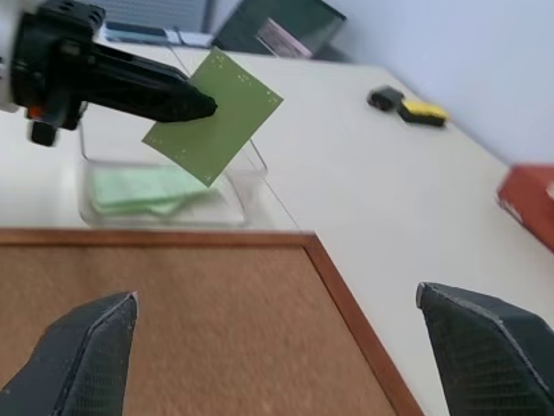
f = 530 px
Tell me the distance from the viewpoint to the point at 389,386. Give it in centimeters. 33 cm.
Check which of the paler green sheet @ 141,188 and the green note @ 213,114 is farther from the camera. The paler green sheet.
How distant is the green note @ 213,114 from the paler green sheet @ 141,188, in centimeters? 14 cm.
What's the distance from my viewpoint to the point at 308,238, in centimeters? 44 cm.
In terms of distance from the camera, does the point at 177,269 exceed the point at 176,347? Yes.
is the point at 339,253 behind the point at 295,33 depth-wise No.
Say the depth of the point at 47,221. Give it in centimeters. 39 cm.
